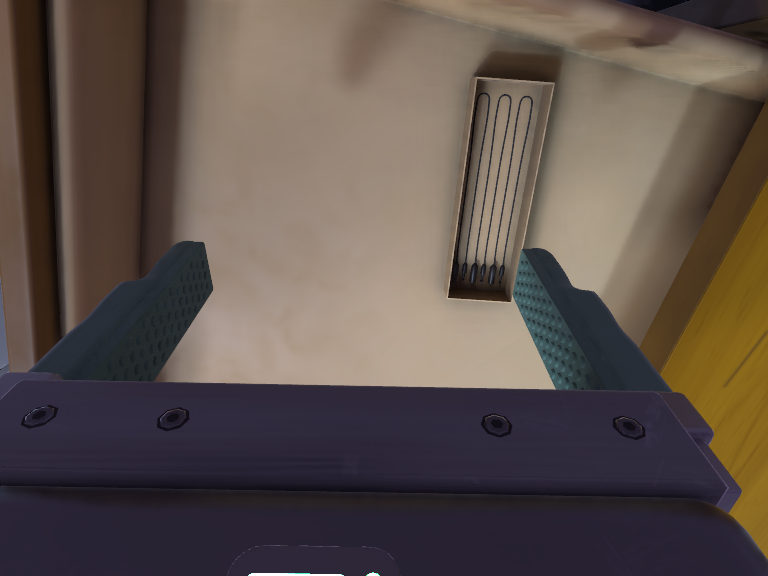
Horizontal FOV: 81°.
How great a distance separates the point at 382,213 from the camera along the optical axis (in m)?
0.24

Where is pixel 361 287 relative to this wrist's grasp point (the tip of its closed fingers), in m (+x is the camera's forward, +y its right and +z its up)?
(0.096, -0.005, -0.007)

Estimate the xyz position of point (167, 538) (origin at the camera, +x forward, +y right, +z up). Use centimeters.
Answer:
(5.3, -2.6, -3.0)

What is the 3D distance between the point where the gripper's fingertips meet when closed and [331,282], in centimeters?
9.8

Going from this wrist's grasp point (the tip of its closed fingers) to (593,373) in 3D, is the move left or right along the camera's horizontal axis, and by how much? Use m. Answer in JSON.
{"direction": "right", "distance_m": 0.055}

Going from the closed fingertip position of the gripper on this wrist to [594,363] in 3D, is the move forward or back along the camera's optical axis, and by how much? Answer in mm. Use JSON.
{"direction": "back", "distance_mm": 59}

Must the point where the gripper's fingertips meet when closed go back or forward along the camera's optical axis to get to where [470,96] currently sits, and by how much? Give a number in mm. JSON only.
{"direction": "forward", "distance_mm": 50}

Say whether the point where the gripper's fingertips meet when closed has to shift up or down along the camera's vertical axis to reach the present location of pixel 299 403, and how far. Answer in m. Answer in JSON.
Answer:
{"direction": "down", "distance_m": 0.026}

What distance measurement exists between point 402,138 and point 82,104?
13.8cm

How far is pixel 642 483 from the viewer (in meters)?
0.06

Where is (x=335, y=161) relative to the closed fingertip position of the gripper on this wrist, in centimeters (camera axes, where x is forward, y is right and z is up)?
(6.9, -1.8, 5.9)

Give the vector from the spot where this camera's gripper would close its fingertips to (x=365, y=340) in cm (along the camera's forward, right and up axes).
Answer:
(10.9, -0.4, -3.9)

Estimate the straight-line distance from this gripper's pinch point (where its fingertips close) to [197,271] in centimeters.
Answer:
5.7

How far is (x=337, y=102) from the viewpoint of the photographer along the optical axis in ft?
0.73

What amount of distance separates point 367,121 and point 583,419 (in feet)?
0.62

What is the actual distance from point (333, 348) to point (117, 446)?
210 mm

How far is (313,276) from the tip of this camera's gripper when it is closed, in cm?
9.9

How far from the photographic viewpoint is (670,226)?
0.24m

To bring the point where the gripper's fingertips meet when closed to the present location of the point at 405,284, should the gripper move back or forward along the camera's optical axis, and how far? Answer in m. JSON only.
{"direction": "forward", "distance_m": 0.095}

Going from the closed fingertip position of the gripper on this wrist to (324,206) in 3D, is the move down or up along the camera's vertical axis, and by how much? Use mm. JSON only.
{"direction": "up", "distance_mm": 37}
